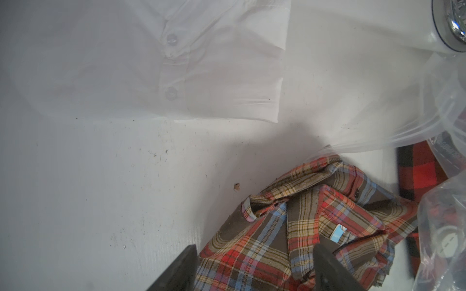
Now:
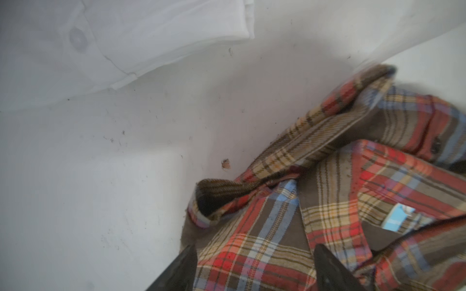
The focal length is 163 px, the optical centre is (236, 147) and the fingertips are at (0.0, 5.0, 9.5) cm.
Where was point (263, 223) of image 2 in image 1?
[262, 230]
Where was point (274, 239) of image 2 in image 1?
[266, 243]
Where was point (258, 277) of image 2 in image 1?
[251, 271]
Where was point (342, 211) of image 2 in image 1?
[310, 225]
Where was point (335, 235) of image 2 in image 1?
[304, 242]
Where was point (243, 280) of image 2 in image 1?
[241, 274]
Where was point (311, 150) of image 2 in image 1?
[304, 187]
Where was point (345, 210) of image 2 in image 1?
[312, 225]
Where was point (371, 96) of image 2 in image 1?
[333, 168]
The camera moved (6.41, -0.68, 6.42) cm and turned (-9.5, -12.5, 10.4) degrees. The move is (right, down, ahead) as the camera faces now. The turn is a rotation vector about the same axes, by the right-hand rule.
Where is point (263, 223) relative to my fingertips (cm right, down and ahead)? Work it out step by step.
Same point in image 1: (262, 230)
Lens distortion: small
With the camera's turn undone = (262, 230) rotated by (9.5, 12.5, -10.4) degrees = (310, 194)
Shift in x = 310 − 263 = 47 px
Pixels from centre = 310 − 236 = 74 px
Depth = (focal length × move right − pixels from centre × move ahead) / shift = (163 × 6.41 − 74 × 6.42) / 47 = (1044.83 − 475.08) / 47 = 569.75 / 47 = 12.1 cm
Right of the camera ≈ 2.0 cm
Down from the camera ≈ 5.2 cm
From the fingertips = (right, down, depth) − fingertips = (2.0, 5.2, 12.1) − (0.0, 5.0, 9.5) = (2.0, 0.2, 2.6) cm
Between the fingers? no
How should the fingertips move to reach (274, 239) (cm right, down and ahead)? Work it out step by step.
Same point in image 1: (266, 243)
Lens distortion: small
With the camera's turn undone = (266, 243) rotated by (9.5, 12.5, -10.4) degrees = (316, 205)
Shift in x = 316 − 274 = 42 px
Pixels from centre = 316 − 236 = 80 px
Depth = (focal length × move right − pixels from centre × move ahead) / shift = (163 × 6.41 − 80 × 6.42) / 42 = (1044.83 − 513.6) / 42 = 531.23 / 42 = 12.6 cm
Right of the camera ≈ 2.9 cm
Down from the camera ≈ 6.7 cm
From the fingertips = (right, down, depth) − fingertips = (2.9, 6.7, 12.6) − (0.0, 5.0, 9.5) = (2.9, 1.7, 3.1) cm
Between the fingers? no
